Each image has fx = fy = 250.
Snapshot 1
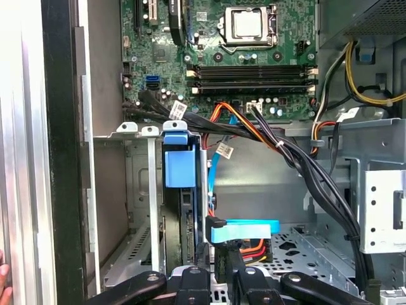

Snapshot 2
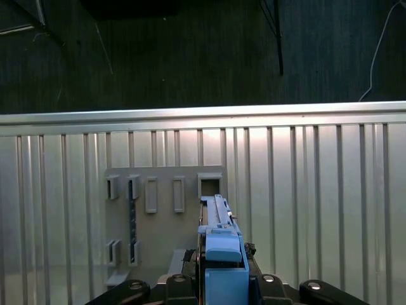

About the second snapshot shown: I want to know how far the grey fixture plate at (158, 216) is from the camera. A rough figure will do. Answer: about 17 inches
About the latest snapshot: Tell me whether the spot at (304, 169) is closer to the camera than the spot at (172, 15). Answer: yes
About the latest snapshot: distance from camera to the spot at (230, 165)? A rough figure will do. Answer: about 17 inches
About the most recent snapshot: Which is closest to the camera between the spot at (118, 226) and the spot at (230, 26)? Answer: the spot at (118, 226)
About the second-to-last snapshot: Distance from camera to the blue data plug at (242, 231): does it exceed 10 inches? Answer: no
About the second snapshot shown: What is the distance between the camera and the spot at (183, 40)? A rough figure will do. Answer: about 49 inches
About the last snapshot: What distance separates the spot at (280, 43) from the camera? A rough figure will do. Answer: about 45 inches
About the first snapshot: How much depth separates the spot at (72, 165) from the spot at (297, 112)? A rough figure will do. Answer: about 6 inches
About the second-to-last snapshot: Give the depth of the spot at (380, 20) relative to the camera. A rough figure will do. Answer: about 10 inches
